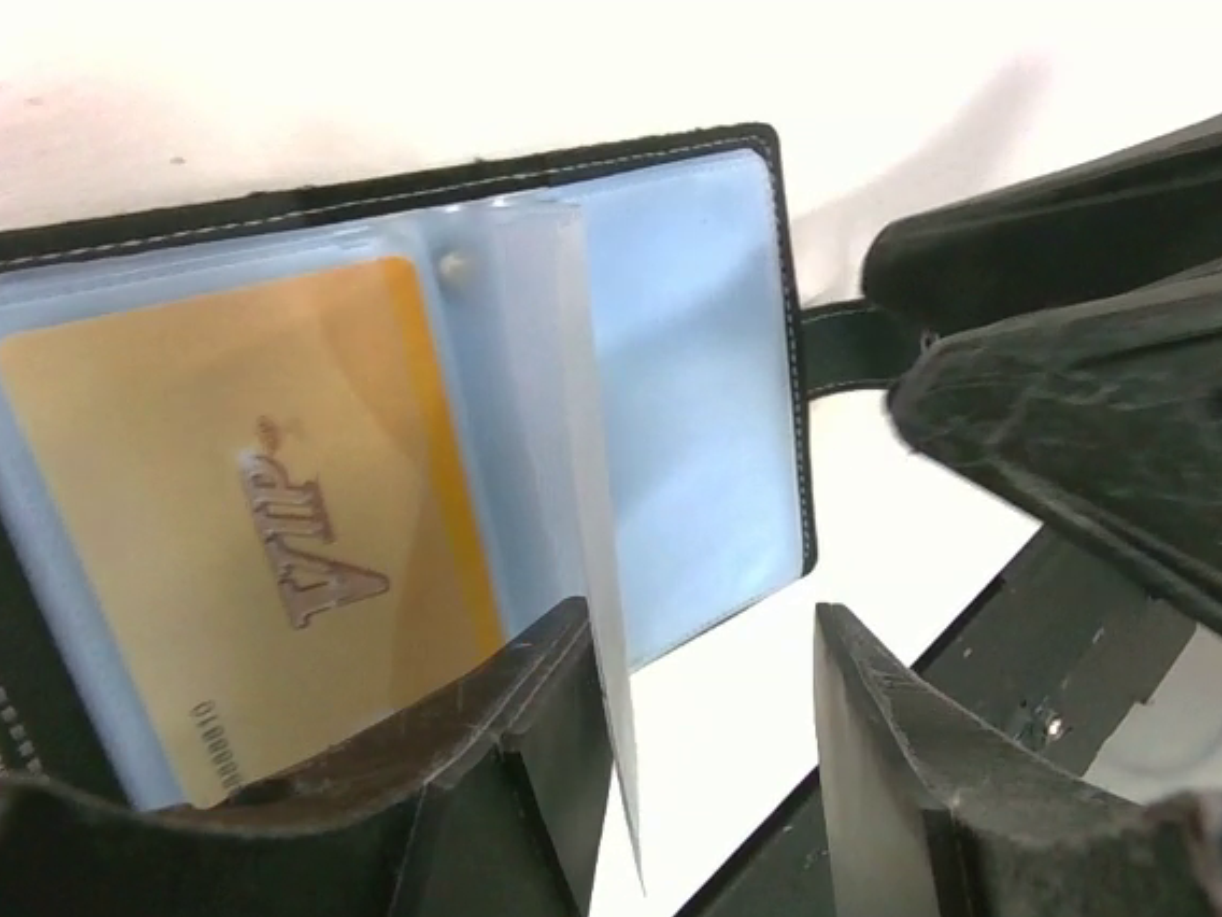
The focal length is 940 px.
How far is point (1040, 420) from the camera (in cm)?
10.7
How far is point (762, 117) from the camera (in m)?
0.193
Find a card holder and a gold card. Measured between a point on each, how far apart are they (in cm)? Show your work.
Card holder: at (579, 287), depth ≈ 16.1 cm
Gold card: at (231, 414), depth ≈ 12.9 cm
Difference across the image ≈ 5.0 cm
Depth difference = 16.1 - 12.9 = 3.2 cm
Total distance = sqrt(difference across the image^2 + depth difference^2) = sqrt(5.0^2 + 3.2^2) = 5.9 cm
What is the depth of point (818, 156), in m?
0.207
